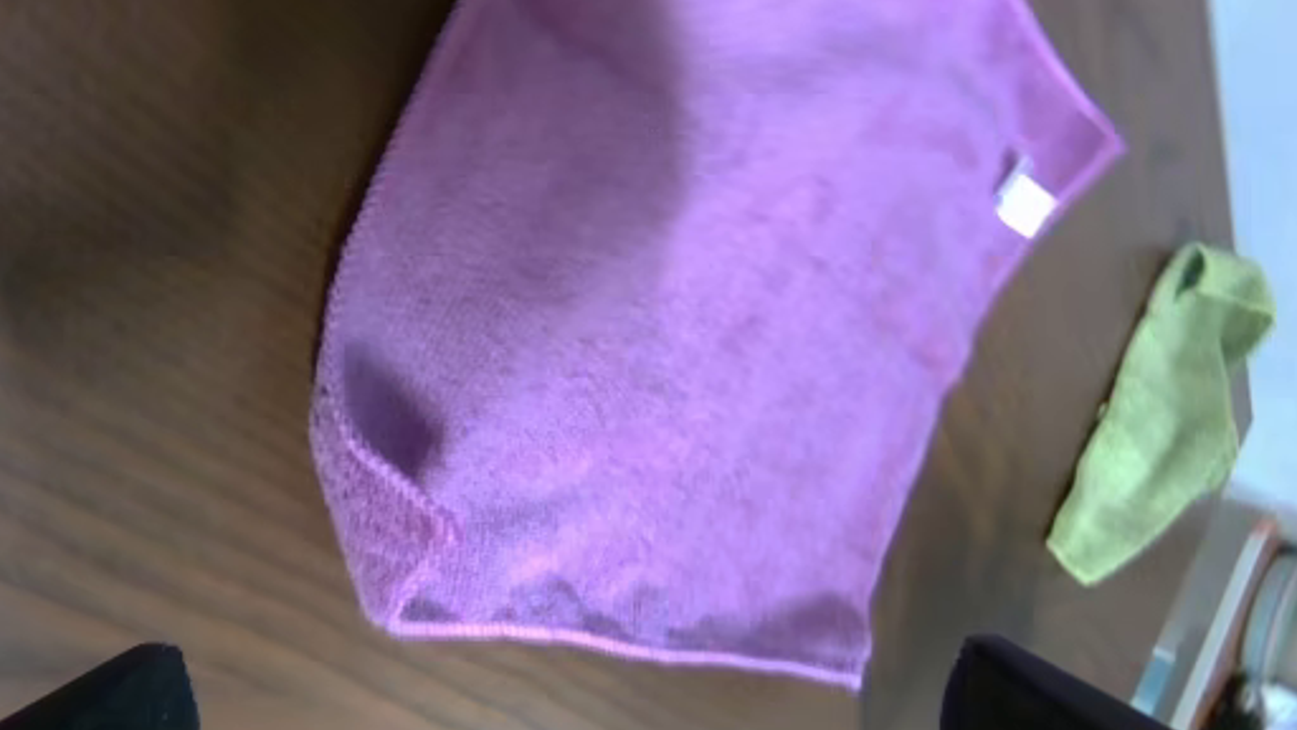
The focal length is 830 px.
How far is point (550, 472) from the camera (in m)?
0.237
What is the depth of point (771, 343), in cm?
28.7
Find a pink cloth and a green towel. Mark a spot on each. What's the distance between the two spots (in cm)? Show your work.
Pink cloth: at (685, 252), depth ~ 25.0 cm
Green towel: at (1164, 447), depth ~ 57.4 cm
Difference in the image plane ~ 40.0 cm
Depth difference = 57.4 - 25.0 = 32.4 cm
Distance = sqrt(difference in the image plane**2 + depth difference**2) = sqrt(40.0**2 + 32.4**2) = 51.5 cm
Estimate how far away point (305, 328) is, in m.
0.185
